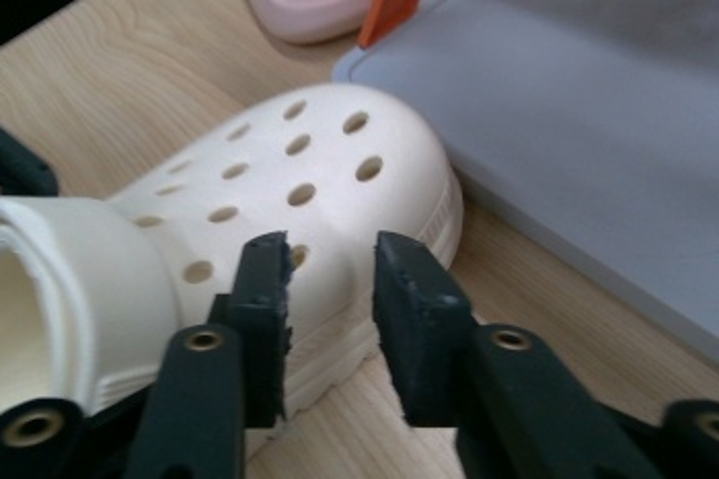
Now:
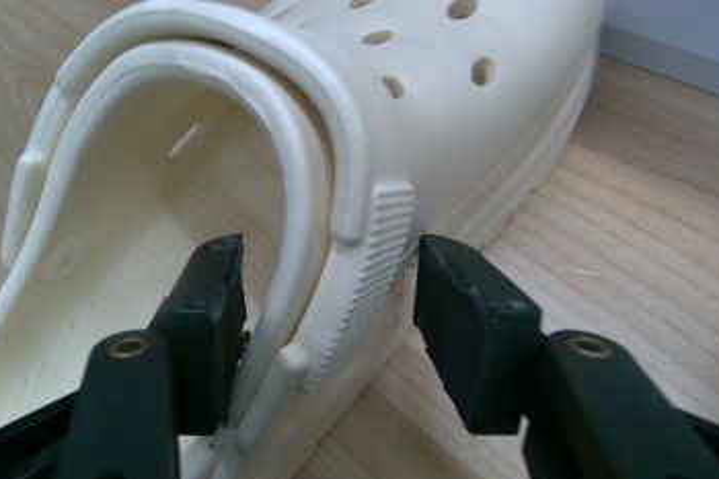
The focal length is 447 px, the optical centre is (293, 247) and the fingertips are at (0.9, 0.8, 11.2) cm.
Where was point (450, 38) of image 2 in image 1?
[283, 222]
